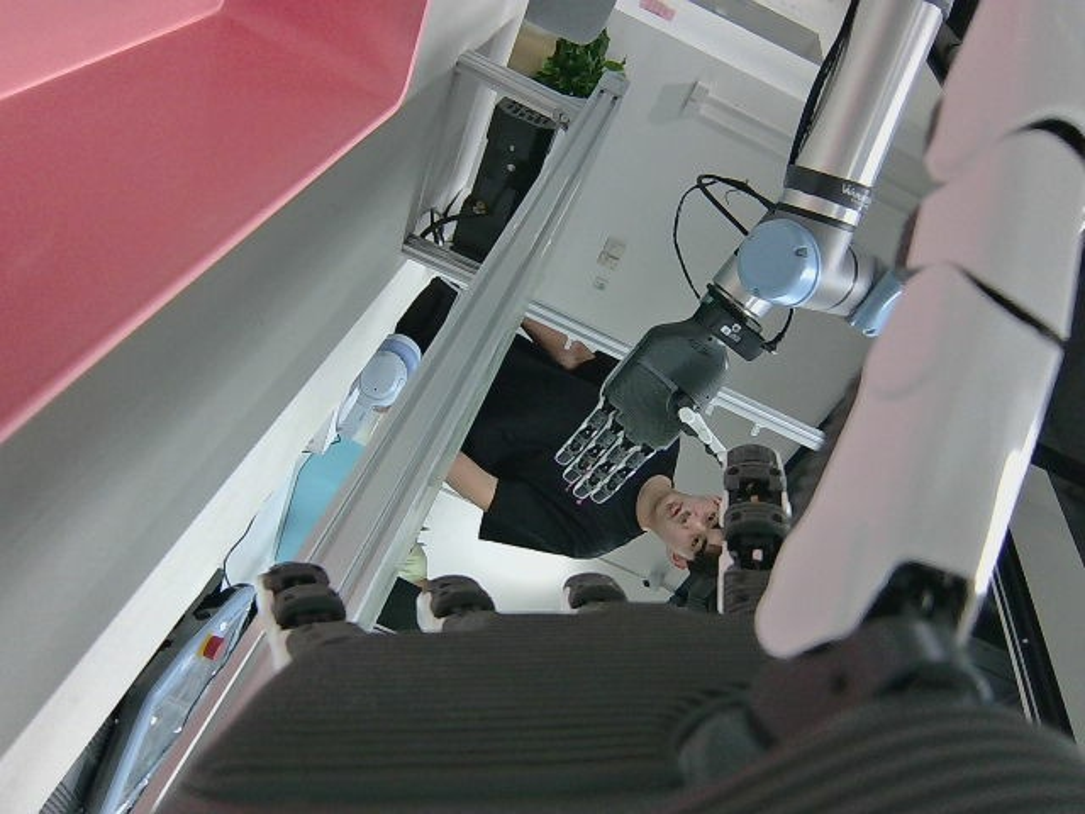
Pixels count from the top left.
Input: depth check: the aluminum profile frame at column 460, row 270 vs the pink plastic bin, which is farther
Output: aluminum profile frame
